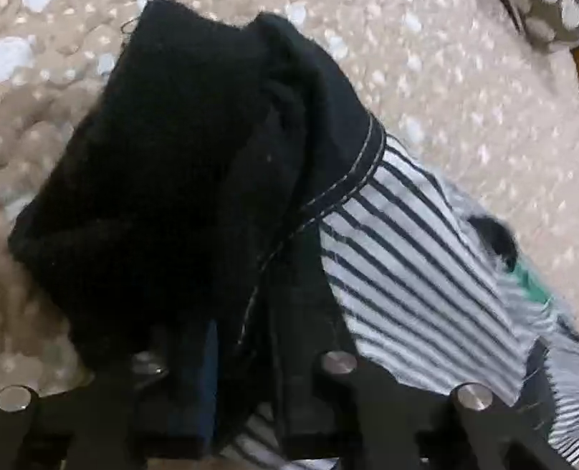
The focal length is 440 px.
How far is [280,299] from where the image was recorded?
0.100 m

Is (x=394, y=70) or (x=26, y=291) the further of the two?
(x=394, y=70)

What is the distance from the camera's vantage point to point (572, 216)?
386 millimetres

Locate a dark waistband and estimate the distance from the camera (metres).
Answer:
[189,168], 0.099 metres

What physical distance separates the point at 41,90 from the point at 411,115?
7.18 inches

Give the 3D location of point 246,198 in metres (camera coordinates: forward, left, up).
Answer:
(0.101, 0.010, 0.008)

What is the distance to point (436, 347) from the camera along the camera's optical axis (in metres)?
0.153

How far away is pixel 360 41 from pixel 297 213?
145 mm

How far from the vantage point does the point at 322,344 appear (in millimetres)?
90

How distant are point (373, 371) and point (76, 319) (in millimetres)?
73

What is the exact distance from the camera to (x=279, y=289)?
0.338 ft

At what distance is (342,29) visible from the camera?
0.207m

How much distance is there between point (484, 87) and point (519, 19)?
0.210 m

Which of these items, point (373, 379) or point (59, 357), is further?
point (59, 357)

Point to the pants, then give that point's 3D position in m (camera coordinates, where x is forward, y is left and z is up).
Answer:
[411, 253], at (0.140, -0.040, -0.007)

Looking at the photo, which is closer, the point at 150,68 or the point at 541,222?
the point at 150,68

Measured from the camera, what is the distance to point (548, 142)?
39.6 centimetres

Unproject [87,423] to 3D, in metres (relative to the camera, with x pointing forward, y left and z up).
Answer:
(0.064, 0.033, -0.033)

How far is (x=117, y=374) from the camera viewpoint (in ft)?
0.253
